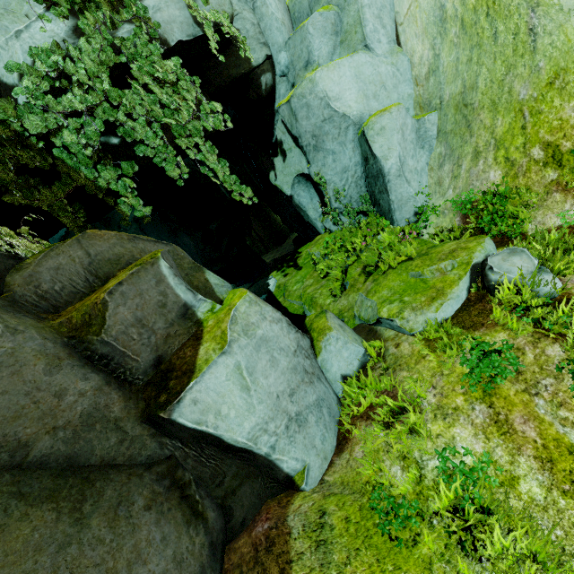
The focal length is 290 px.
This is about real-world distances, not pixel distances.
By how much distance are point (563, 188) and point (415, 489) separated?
6.05m

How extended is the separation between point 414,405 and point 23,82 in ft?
23.5

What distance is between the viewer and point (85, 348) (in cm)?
303

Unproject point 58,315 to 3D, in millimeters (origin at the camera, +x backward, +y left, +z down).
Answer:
(-3451, 2745, 340)

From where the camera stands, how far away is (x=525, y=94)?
575 centimetres

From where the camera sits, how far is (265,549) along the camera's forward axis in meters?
2.63

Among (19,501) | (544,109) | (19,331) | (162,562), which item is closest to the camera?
(19,501)

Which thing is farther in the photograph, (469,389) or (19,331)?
(469,389)

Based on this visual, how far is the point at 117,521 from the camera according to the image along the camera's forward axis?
232 cm

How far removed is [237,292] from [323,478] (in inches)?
103

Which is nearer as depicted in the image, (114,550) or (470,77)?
(114,550)

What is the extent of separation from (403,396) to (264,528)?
7.30 ft

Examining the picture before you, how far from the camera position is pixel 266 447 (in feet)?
10.7

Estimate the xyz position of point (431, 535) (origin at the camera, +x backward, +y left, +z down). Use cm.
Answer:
(-279, -141, 242)

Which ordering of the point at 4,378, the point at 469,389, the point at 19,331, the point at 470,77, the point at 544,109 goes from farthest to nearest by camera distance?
the point at 470,77, the point at 544,109, the point at 469,389, the point at 19,331, the point at 4,378

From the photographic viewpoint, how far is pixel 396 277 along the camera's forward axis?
582 centimetres

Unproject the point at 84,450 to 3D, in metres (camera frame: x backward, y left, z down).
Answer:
(-2.56, 1.80, 1.46)

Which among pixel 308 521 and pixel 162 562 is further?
pixel 308 521

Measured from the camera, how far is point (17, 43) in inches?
161

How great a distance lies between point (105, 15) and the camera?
175 inches

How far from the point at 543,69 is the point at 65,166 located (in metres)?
8.86

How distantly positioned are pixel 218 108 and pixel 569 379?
648 centimetres

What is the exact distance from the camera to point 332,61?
7457 millimetres
